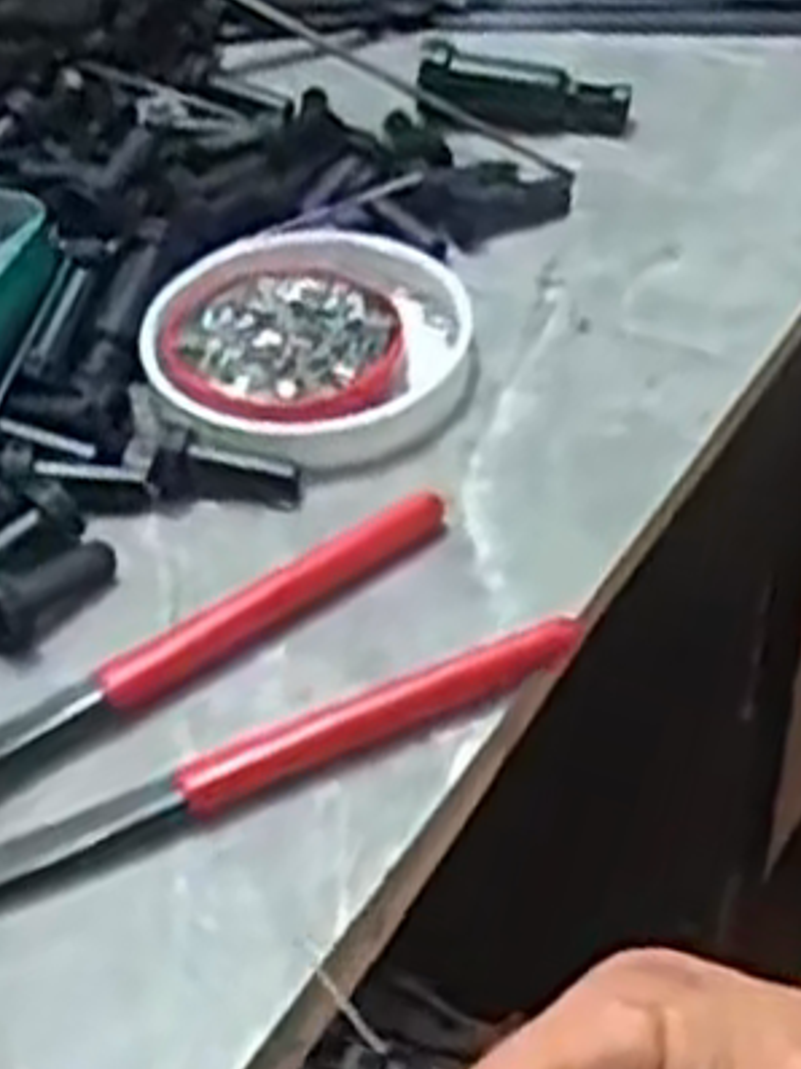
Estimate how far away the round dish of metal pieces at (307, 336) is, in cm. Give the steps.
Edge pixels: (137, 346), (477, 346)
Actual span ≈ 9.2 cm
Apparent span = 477 − 137 = 340 px
Focal length ≈ 2000 px
Distance = focal length × actual span / apparent span = 2000 × 9.2 / 340 = 54.1 cm
